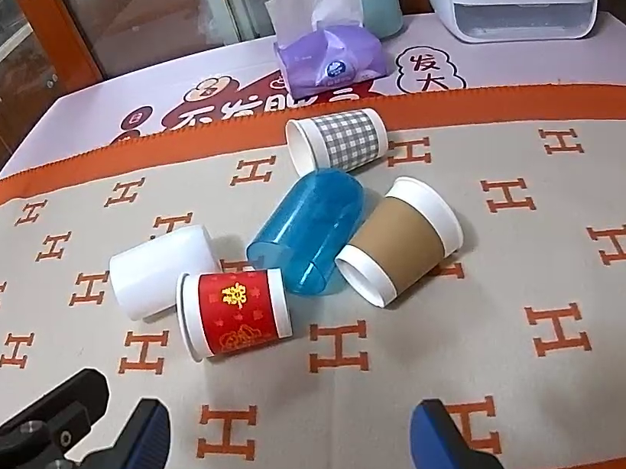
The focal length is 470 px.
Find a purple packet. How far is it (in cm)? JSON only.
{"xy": [336, 56], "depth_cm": 55.5}
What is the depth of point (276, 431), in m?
0.33
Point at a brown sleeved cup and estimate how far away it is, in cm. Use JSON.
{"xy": [413, 229], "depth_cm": 33.6}
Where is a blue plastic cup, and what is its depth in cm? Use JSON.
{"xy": [303, 239], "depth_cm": 35.8}
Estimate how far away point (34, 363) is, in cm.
42.9
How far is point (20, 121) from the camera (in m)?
1.52
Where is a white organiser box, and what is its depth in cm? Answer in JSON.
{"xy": [515, 4], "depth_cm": 51.3}
